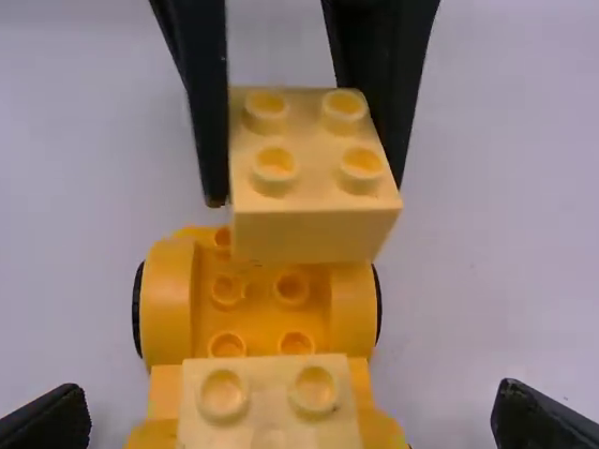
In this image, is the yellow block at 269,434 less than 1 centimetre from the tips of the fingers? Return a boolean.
False
